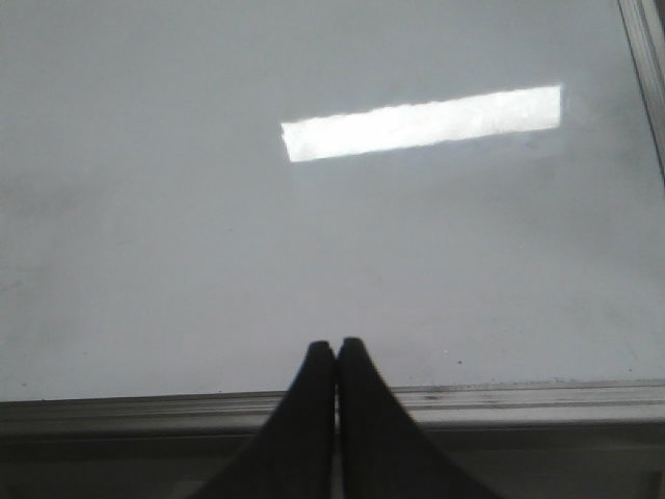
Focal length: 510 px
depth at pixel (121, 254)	304 millimetres
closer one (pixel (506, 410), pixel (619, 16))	pixel (506, 410)
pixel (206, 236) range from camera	299 millimetres
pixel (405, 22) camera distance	321 millimetres
